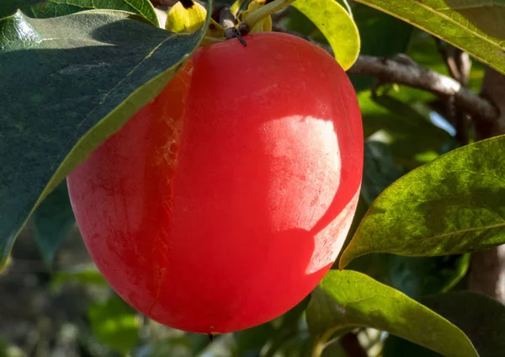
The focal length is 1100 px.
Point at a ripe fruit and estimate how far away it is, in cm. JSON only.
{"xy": [227, 187], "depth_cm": 26.5}
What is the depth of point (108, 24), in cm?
28.0
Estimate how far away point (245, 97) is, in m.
0.268
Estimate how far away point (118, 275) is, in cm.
28.0
